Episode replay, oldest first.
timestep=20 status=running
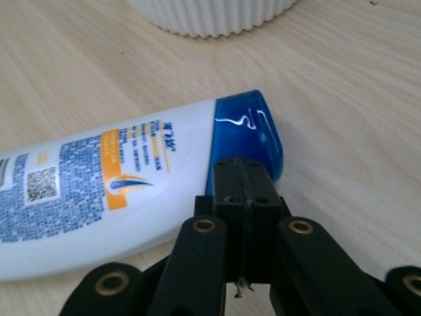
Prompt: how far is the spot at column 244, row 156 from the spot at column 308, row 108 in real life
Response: 74mm

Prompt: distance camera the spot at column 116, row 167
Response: 115mm

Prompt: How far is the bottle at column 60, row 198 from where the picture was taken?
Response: 114mm

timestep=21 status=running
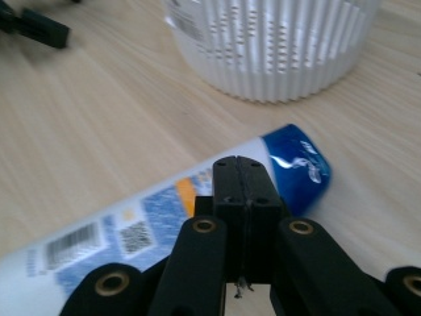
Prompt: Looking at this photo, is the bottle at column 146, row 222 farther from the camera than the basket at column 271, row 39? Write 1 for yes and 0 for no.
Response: 0

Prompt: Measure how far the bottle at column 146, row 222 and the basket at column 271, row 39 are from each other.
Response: 116mm

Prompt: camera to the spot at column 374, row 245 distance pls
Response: 146mm

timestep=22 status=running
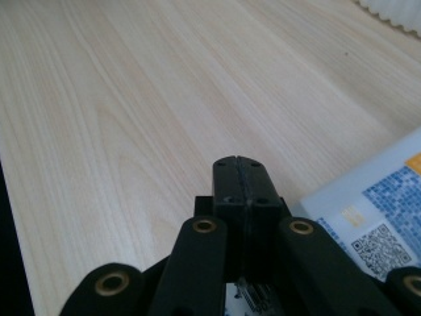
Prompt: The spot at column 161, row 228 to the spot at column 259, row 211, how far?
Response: 78mm

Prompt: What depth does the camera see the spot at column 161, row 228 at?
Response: 139mm

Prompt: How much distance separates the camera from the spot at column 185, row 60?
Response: 184mm

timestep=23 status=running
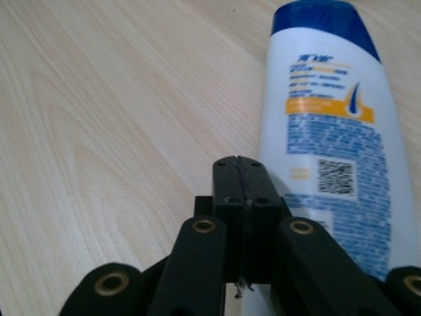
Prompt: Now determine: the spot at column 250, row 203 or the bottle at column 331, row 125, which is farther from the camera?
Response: the bottle at column 331, row 125

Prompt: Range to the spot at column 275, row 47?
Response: 137mm

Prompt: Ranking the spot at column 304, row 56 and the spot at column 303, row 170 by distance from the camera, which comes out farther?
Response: the spot at column 304, row 56

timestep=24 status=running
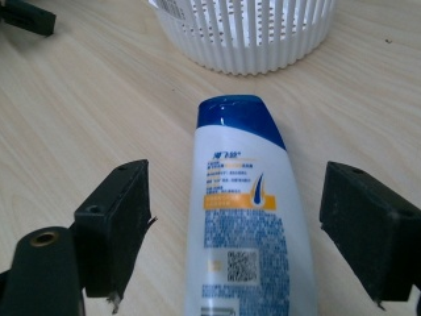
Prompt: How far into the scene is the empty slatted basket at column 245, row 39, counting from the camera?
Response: 185mm

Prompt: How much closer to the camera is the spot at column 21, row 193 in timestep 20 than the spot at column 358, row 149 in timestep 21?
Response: 59mm

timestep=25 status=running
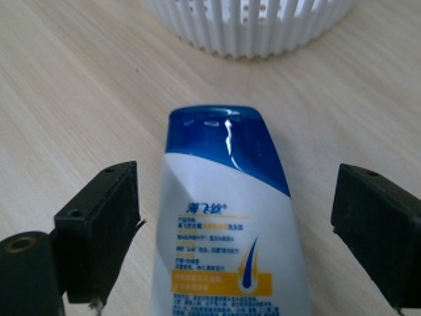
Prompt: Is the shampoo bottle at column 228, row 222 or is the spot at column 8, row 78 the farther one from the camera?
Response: the spot at column 8, row 78

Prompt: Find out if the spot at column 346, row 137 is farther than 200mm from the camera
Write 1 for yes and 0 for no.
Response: 0

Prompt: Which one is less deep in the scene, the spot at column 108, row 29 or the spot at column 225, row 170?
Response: the spot at column 225, row 170

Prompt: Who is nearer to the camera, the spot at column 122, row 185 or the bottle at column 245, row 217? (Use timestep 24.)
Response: the spot at column 122, row 185

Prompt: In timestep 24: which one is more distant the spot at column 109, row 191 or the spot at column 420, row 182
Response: the spot at column 420, row 182

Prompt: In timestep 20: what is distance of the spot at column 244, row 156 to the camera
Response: 99mm

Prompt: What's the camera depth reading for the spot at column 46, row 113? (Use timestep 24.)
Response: 237mm

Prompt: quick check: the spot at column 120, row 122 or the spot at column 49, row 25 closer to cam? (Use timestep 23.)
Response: the spot at column 120, row 122

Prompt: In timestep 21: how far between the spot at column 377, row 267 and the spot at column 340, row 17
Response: 129mm

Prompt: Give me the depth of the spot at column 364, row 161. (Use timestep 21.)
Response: 170mm

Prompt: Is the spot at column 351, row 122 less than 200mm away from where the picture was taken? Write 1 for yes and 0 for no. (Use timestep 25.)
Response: 1

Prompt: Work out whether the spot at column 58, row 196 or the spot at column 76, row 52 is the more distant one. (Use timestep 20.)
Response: the spot at column 76, row 52

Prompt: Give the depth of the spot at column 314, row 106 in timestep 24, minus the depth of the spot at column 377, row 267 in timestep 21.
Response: 57mm

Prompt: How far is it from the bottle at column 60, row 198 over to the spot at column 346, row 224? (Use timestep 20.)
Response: 122mm

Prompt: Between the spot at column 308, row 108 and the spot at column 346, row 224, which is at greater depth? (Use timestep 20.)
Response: the spot at column 308, row 108

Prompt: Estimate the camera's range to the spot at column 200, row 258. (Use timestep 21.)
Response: 59mm

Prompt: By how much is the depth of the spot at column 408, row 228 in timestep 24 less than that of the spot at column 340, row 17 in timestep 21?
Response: 84mm

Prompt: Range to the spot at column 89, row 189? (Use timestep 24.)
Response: 196mm

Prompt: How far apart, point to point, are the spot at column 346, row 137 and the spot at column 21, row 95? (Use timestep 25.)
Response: 181mm

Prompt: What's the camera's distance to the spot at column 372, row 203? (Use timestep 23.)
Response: 99mm

